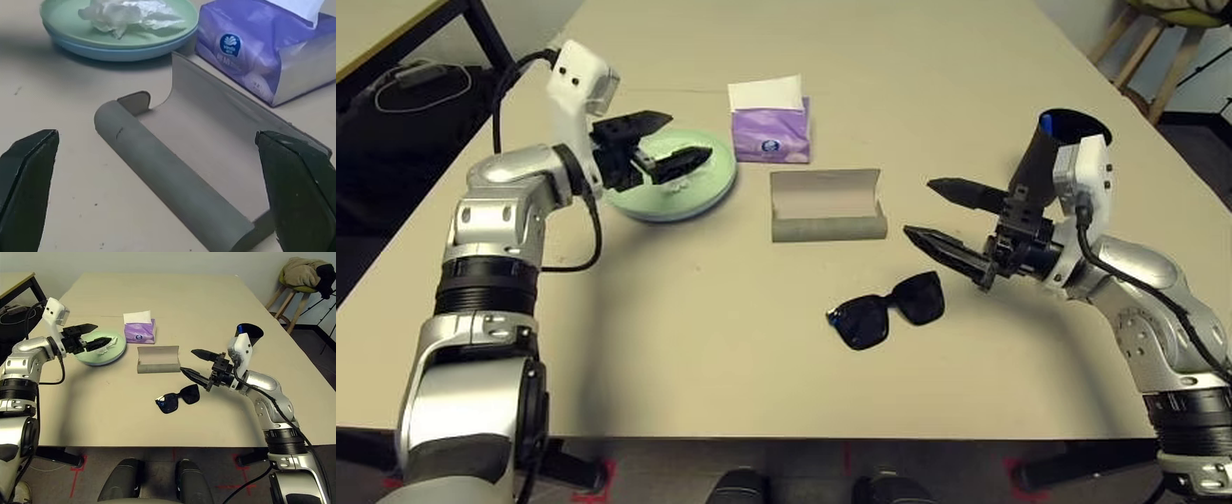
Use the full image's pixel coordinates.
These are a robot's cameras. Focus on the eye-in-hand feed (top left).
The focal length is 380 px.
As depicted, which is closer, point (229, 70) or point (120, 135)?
point (120, 135)

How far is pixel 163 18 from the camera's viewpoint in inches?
17.03

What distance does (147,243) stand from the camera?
0.234 metres

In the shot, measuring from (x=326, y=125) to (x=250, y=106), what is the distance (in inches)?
4.23

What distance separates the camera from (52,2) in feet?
1.439

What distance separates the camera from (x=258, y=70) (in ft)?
1.148

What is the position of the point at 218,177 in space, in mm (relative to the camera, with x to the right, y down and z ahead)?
(35, 36, 276)

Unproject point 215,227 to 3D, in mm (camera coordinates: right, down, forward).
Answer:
(27, 59, 224)

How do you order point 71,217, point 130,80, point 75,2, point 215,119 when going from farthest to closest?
point 75,2, point 130,80, point 215,119, point 71,217

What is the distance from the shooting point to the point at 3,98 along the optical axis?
33.1cm

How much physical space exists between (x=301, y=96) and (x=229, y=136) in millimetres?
118

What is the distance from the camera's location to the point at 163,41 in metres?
0.379

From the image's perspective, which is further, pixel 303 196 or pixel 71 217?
pixel 71 217

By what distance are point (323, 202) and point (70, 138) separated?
0.238 metres

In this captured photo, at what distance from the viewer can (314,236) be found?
92 mm

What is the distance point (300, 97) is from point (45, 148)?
1.038 ft

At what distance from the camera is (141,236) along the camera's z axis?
0.780ft
